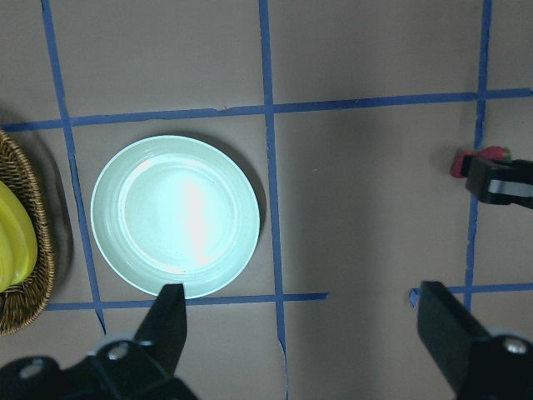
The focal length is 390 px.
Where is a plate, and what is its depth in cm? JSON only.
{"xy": [175, 210], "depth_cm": 46.8}
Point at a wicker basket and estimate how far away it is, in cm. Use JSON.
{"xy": [25, 299], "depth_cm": 48.7}
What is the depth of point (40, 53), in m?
0.434
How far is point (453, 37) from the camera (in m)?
0.420
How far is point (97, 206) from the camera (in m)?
0.455
